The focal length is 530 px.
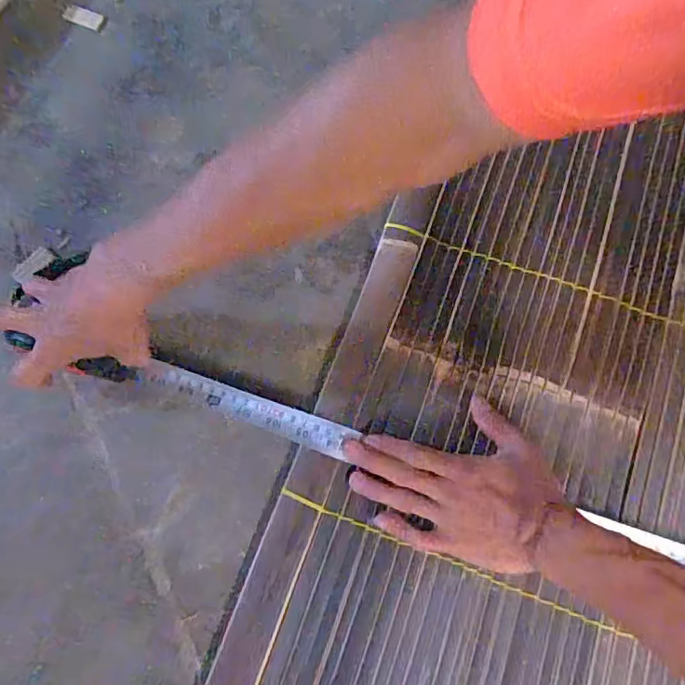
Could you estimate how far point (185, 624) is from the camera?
38.3 centimetres

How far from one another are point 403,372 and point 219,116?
0.955ft

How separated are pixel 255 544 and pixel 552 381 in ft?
0.85

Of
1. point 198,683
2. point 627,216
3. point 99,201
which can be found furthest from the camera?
point 99,201

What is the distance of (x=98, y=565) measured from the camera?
39.9 cm

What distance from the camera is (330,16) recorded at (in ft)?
1.66

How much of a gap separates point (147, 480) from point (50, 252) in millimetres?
212

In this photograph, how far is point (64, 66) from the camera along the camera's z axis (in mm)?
503

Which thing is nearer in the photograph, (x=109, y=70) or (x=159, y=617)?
(x=159, y=617)

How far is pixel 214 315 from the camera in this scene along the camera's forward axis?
0.45 metres

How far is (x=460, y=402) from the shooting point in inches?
16.20

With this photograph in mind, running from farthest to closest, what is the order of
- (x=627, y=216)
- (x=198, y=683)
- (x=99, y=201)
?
(x=99, y=201) → (x=627, y=216) → (x=198, y=683)

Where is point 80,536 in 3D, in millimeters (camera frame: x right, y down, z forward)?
(-197, 146, 403)

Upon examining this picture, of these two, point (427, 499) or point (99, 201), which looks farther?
point (99, 201)

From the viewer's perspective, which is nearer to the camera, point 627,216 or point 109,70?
point 627,216

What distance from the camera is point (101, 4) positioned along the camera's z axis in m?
0.51

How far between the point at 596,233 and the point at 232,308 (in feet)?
0.99

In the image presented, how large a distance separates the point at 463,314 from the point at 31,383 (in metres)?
0.35

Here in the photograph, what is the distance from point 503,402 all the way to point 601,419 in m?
0.08

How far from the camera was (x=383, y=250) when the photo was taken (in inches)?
16.80

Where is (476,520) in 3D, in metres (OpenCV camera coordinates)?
(0.095, 0.126, 0.376)

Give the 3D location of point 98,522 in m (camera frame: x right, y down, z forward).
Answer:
(-0.186, 0.137, 0.407)

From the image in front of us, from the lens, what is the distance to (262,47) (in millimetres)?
478
